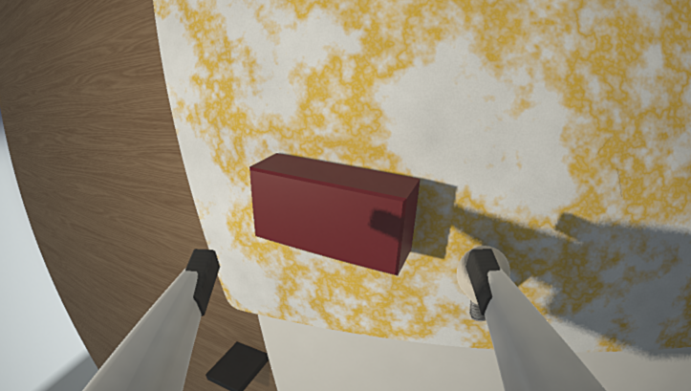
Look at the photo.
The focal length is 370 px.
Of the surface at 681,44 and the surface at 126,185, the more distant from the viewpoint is the surface at 126,185.
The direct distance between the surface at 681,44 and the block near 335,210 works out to 18.4 cm.
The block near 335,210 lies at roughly 17.7 cm from the camera.
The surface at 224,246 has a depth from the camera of 26.7 cm.
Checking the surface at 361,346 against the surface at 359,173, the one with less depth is the surface at 359,173.
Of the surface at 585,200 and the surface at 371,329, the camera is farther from the surface at 371,329.
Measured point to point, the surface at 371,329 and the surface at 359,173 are 11.4 cm apart.
